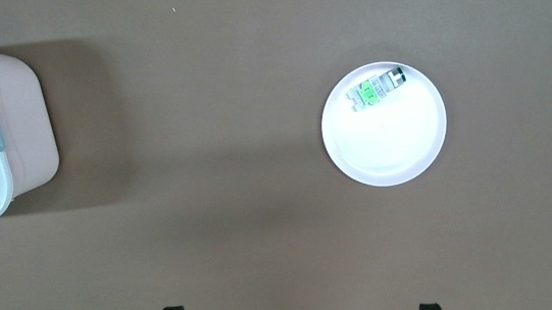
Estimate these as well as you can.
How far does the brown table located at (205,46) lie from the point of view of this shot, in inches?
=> 22.8 in
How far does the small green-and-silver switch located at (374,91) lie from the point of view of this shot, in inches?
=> 22.1 in
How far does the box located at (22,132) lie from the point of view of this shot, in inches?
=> 20.8 in
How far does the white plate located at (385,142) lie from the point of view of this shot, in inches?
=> 23.8 in
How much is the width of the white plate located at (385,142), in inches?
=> 7.3 in
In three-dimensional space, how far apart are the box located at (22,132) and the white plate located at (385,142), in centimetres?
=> 50.5 cm
